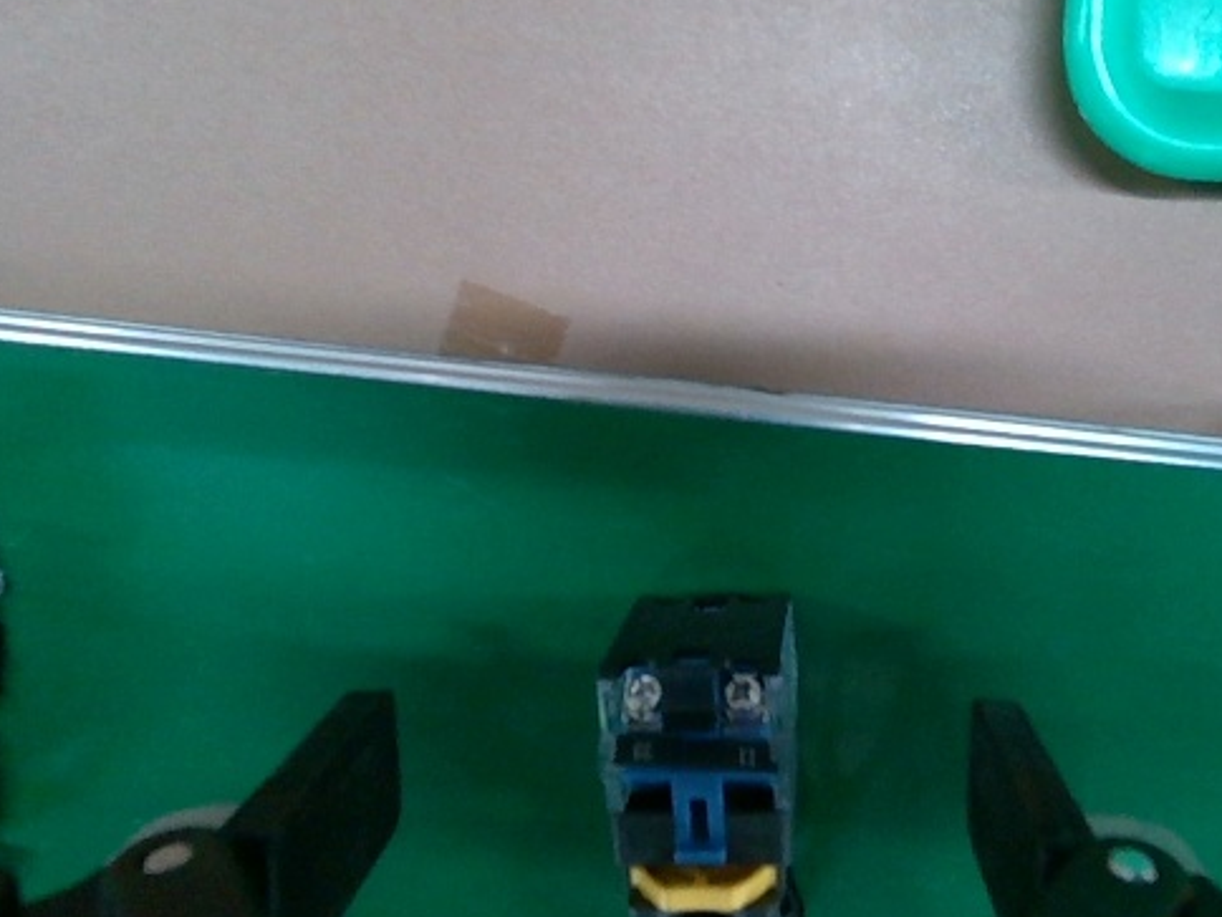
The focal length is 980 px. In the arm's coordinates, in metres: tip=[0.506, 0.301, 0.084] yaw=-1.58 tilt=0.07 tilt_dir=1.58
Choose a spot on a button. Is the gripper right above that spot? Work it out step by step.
Button: pixel (695, 766)
Spot straight below the gripper: (691, 723)
Gap right in the picture ≈ 0.003 m
Gap up in the picture ≈ 0.003 m
Picture right, in the arm's axes = (cos(yaw), sin(yaw)) = (cos(-1.58), sin(-1.58)) = (-0.009, -1.000)
Picture up, in the arm's axes = (-sin(yaw), cos(yaw)) = (1.000, -0.009)
Move = gap right × picture right + gap up × picture up = 0.003 × (-0.009, -1.000) + 0.003 × (1.000, -0.009) = (0.003, -0.003) m
New position = tip + move = (0.506, 0.301) + (0.003, -0.003) = (0.509, 0.298) m
Length of the move = √(0.003² + (-0.003)²) = 0.004 m
Lined up (within 0.02 m)? 0.004 < 0.02, so yes
